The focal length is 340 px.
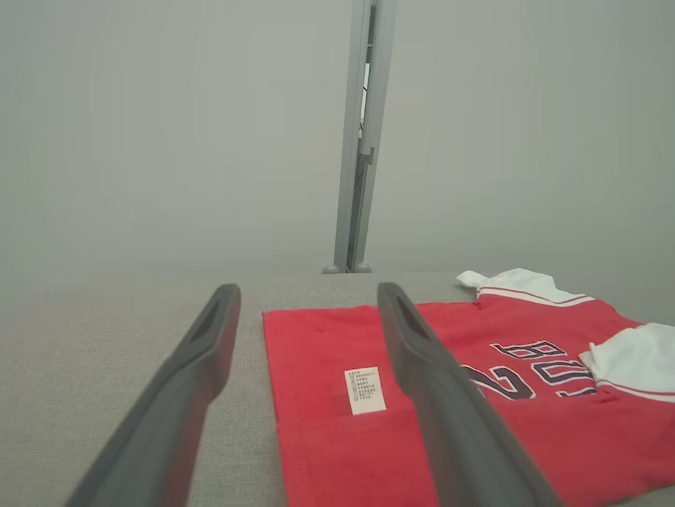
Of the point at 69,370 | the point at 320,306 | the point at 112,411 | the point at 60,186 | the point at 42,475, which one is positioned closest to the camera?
the point at 42,475

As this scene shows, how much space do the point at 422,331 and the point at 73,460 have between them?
0.27 m

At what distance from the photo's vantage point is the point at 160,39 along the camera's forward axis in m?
0.58

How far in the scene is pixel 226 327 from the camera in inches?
3.46

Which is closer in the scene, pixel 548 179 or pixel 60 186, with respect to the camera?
pixel 60 186

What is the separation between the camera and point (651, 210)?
87.0 cm

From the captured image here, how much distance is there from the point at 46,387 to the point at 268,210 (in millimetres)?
520

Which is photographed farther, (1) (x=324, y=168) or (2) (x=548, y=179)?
(2) (x=548, y=179)

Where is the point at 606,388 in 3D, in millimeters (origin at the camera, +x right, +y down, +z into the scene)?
(222, 111, 285)

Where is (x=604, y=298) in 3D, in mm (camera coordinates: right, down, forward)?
(367, 62, 484)

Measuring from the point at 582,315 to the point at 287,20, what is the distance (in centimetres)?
63.4

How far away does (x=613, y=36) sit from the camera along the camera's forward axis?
2.264 ft

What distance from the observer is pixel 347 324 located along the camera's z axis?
0.36m

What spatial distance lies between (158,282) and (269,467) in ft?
1.05

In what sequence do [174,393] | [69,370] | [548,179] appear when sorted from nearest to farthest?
[174,393] < [69,370] < [548,179]

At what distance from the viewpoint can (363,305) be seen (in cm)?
41.9

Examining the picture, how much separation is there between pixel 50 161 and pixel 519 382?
84.3 centimetres

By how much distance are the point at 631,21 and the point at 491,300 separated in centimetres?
69.2

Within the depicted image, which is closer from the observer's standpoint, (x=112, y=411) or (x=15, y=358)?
(x=112, y=411)

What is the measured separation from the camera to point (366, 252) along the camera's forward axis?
0.82 m

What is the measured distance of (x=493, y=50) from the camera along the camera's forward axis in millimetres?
673

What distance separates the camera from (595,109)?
0.74 meters

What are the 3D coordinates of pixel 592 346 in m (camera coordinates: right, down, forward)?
(0.247, 0.090, 0.338)
